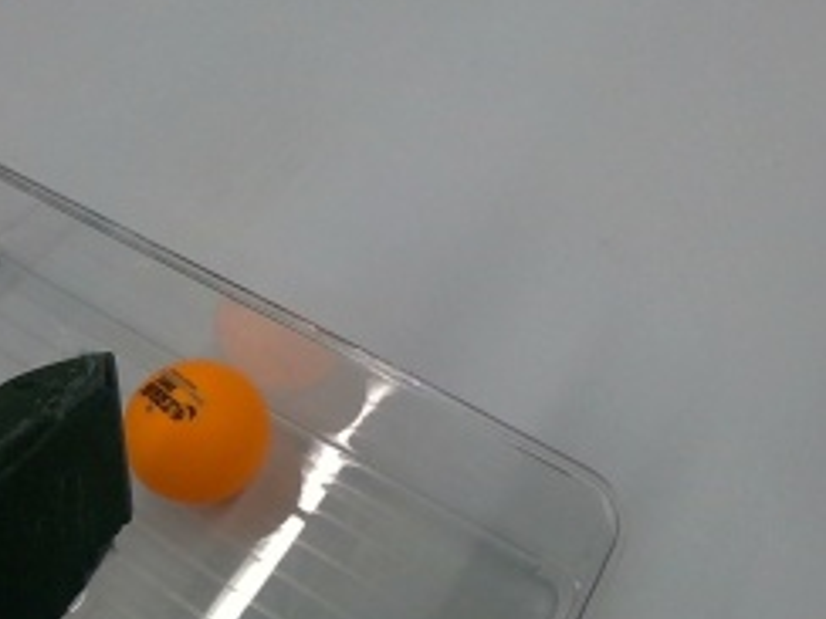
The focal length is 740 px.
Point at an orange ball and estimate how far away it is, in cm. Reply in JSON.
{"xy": [198, 421], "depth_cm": 19.6}
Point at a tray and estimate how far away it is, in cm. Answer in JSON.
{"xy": [353, 603], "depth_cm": 20.7}
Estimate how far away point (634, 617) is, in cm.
19.9
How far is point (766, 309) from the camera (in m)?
0.240
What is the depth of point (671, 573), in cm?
20.3
